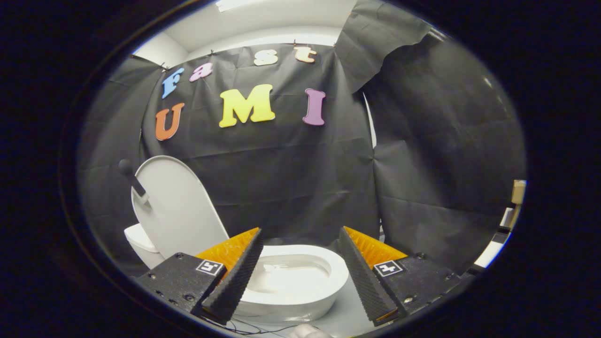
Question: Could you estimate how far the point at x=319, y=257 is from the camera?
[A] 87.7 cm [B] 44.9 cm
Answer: [B]

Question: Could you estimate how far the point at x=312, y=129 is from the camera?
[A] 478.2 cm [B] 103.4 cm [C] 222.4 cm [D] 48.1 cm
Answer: [B]

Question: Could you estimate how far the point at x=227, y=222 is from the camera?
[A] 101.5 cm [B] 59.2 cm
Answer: [A]

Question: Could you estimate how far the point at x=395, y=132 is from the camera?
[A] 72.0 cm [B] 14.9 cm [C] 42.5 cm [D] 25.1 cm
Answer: [A]

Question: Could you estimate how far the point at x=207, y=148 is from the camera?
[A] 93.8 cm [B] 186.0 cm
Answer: [A]

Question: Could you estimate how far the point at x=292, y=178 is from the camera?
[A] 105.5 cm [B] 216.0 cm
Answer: [A]

